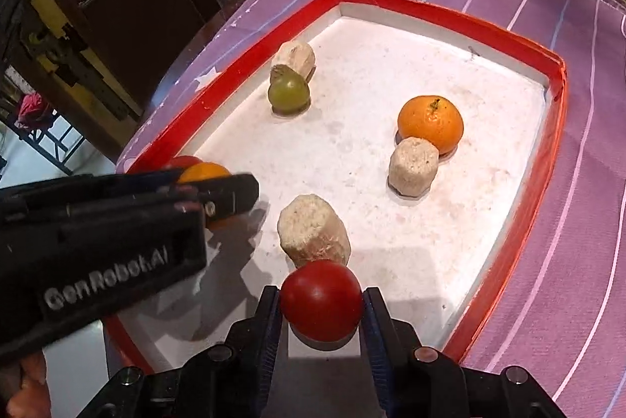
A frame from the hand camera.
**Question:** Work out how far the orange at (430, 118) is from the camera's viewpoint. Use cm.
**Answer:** 14.0 cm.

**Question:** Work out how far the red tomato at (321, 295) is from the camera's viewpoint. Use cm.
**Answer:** 10.5 cm.

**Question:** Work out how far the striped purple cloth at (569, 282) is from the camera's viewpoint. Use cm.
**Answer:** 11.5 cm.

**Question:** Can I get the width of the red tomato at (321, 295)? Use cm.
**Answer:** 2.9 cm.

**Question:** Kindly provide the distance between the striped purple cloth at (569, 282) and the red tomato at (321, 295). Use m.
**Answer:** 0.126 m.

